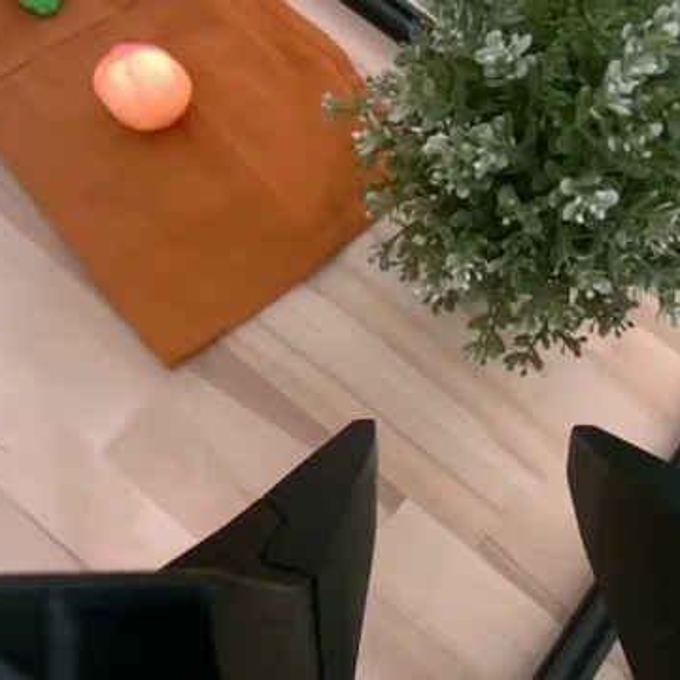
Looking at the gripper, you'd find the orange cloth @ (216, 208) off to the left in this shot.
Going from the pale reddish apple @ (142, 85) to the orange cloth @ (216, 208) in camera left/right, up/down and forward/back terms: 0.038 m right, 0.070 m down and 0.023 m forward.
the depth move for the potted plant to reach the pale reddish apple, relative to the camera, is farther
